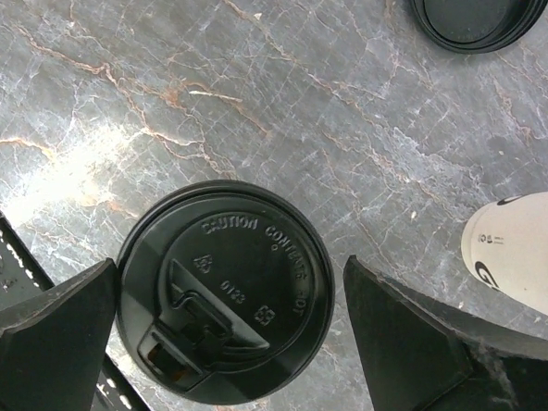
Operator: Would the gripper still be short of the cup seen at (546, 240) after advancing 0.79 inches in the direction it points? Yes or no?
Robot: yes
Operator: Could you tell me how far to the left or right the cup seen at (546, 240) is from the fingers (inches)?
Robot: It comes to 6.0 inches right.
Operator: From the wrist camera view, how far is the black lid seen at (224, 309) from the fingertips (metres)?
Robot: 0.016 metres.
